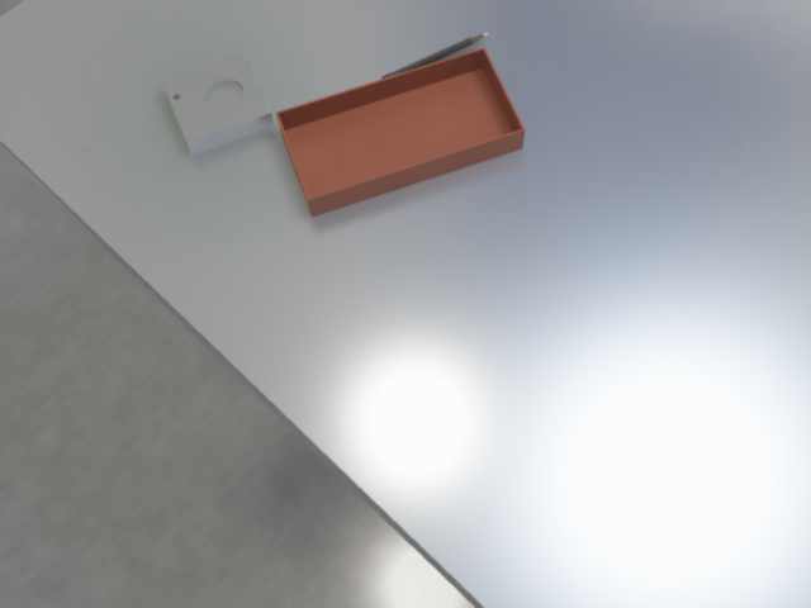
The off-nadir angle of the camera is 24°.
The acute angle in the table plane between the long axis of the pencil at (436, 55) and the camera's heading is 65°.
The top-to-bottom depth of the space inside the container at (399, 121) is 3.0 centimetres.
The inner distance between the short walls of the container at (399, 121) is 21.0 centimetres.
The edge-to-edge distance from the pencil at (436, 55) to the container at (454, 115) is 1.4 centimetres.
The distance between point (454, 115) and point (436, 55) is 7.2 centimetres.
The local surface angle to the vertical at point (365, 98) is 1°.
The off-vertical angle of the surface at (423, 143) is 90°.
